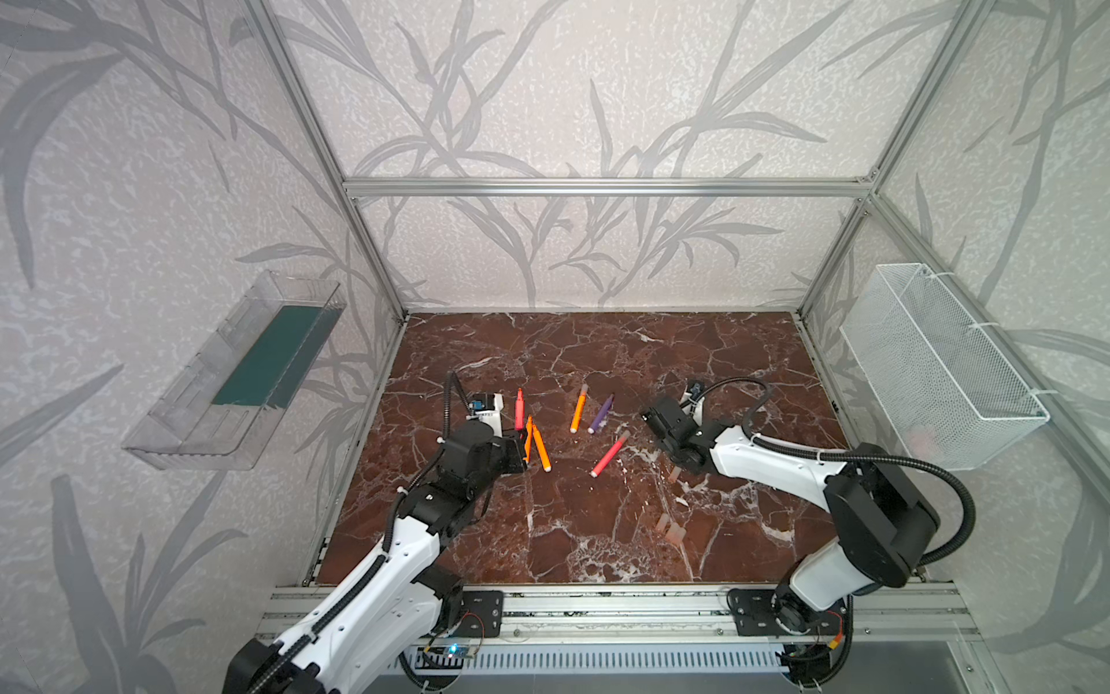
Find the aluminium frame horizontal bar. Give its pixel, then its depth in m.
(352, 186), 0.955 m
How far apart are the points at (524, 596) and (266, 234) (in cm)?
80.9
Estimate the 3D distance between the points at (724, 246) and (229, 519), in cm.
117.2
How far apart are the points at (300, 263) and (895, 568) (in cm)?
106.5
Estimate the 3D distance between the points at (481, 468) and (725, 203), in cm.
82.7
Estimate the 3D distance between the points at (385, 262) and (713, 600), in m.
1.089
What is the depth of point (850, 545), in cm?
47.6
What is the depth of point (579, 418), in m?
1.007
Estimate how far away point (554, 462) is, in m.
0.938
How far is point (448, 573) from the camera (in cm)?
68.3
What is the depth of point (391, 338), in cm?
123.9
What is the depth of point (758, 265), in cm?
117.1
